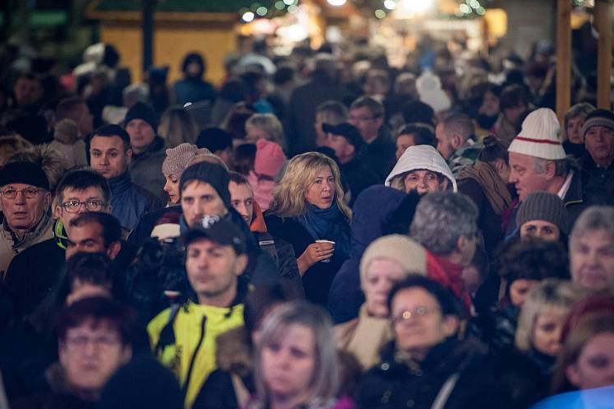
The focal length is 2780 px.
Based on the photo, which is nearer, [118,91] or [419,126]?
[419,126]

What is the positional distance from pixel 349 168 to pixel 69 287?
9.00 m

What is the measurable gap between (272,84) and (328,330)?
28867mm

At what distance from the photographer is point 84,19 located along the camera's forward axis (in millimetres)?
59829

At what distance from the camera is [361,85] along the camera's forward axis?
35.9 meters

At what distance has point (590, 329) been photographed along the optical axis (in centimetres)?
1111

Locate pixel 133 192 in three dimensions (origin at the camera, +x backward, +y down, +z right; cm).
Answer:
(-1974, -9, -123)

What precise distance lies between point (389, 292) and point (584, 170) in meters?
7.75

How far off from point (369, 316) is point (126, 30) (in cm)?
4552

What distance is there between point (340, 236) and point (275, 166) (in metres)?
2.64

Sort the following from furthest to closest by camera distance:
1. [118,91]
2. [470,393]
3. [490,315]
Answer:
[118,91] > [490,315] > [470,393]

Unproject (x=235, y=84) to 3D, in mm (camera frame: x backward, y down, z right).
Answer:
(-30237, -1302, -772)

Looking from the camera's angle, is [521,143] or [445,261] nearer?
[445,261]

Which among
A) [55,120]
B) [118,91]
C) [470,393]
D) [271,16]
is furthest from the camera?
[271,16]

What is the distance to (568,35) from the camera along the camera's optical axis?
80.2 ft

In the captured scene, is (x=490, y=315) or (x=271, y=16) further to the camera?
(x=271, y=16)

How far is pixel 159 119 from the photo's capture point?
89.4ft

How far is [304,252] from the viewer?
17578 millimetres

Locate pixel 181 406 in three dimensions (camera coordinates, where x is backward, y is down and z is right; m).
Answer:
(-11.32, 0.82, -0.51)

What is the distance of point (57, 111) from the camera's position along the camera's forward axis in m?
26.6

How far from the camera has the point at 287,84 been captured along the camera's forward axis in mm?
35626

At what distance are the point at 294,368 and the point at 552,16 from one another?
151ft

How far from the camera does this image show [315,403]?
1098 cm
